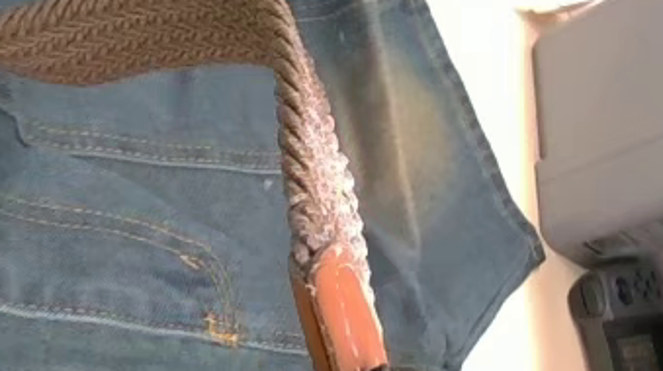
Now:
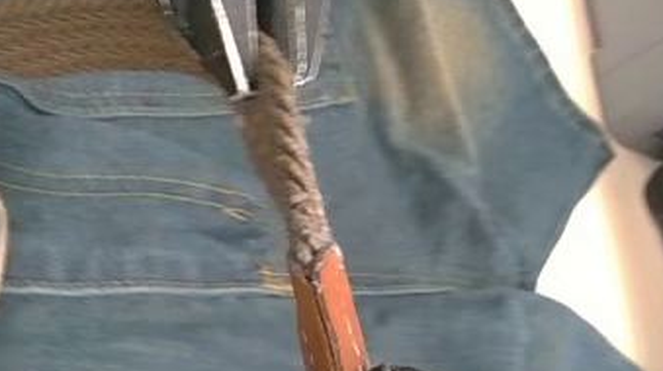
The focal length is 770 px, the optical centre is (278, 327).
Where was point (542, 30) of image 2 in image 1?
[493, 134]
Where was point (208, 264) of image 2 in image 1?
[157, 305]
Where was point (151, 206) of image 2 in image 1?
[112, 242]
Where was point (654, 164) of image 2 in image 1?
[579, 272]
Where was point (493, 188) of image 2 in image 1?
[431, 272]
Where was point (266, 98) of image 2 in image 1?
moved
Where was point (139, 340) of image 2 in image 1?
[82, 367]
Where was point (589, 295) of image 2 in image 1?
out of view
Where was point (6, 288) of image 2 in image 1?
out of view
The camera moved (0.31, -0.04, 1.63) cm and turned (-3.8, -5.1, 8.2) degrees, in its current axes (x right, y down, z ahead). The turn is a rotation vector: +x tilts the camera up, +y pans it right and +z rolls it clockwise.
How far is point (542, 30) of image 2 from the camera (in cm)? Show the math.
In image 1: (493, 134)
Lens distortion: small
With the camera's turn undone = (493, 134) rotated by (3.8, 5.1, -8.2) degrees = (539, 37)
Shift in y = 37 − 30 = 7 px, too small to triangulate
Depth ≈ 54.2 cm
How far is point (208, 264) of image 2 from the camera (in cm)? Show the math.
In image 1: (157, 305)
Lens distortion: small
With the camera's turn undone = (157, 305) rotated by (3.8, 5.1, -8.2) degrees = (220, 267)
Shift in x = 220 − 208 = 12 px
Pixels from centre = 220 − 278 = -58 px
Depth = (focal length × move right − pixels from centre × move ahead) / shift = (770 × 0.31 − (-58) × 1.63) / 12 = (238.7 − (-94.54)) / 12 = 333.24 / 12 = 27.8 cm
